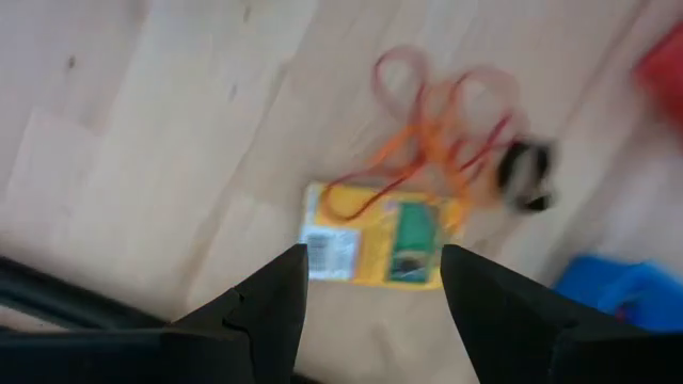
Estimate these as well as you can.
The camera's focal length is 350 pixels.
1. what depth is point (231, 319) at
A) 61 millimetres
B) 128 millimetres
A
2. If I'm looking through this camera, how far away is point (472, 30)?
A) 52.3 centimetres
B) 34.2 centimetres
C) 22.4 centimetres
C
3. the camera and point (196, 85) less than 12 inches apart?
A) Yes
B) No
A
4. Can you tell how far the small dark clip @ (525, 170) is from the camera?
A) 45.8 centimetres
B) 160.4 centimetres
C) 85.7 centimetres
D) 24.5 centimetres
D
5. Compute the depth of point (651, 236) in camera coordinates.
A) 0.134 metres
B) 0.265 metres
B
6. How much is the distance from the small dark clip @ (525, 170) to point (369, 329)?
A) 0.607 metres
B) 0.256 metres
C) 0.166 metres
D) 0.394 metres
C
